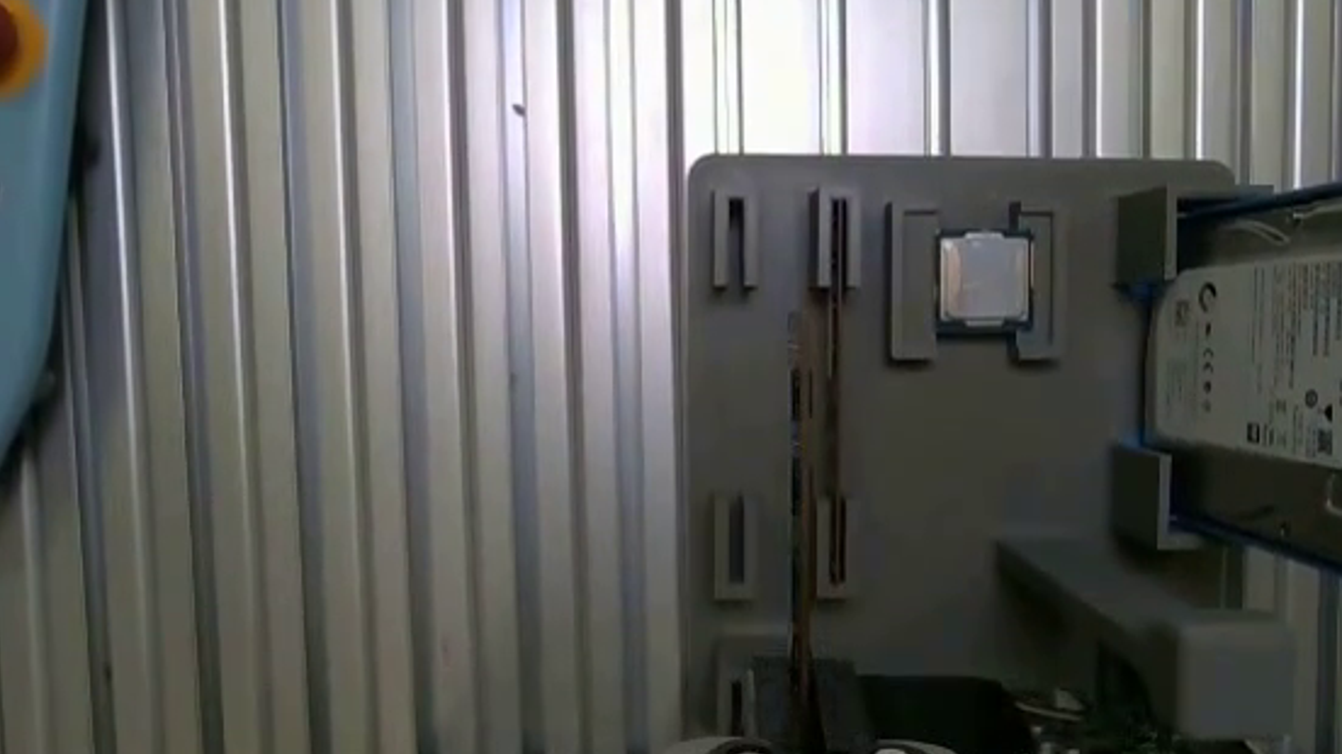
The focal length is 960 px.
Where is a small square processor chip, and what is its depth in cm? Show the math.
Location: (978, 278)
Edges: (985, 232), (985, 327)
Apparent size = 327 - 232 = 95 px
Real size ≈ 3.4 cm
Distance = focal length * real size / apparent size = 960 * 3.4 / 95 = 34.4 cm
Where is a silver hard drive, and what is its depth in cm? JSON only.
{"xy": [1314, 392], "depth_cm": 26.4}
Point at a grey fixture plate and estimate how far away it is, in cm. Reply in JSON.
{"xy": [925, 502], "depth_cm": 35.8}
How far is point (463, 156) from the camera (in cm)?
35.2
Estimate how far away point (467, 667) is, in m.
0.362
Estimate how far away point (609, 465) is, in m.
0.361
